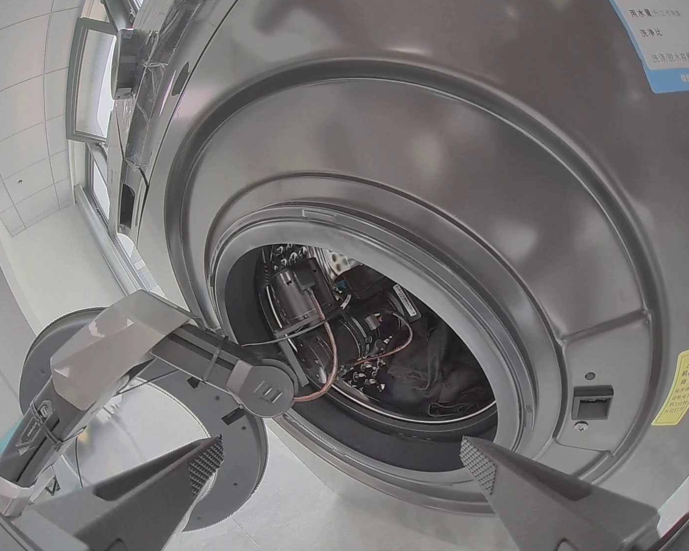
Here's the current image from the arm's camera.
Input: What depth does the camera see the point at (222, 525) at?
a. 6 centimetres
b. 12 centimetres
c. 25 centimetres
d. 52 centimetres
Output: d
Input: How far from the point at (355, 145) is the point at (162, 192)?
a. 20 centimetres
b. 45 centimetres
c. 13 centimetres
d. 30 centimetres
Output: a
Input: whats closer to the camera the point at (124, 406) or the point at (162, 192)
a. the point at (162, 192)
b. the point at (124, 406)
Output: a
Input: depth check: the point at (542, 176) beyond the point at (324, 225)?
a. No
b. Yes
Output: a
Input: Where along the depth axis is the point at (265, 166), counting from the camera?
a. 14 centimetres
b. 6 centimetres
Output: a
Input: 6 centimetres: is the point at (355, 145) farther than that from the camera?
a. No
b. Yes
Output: b
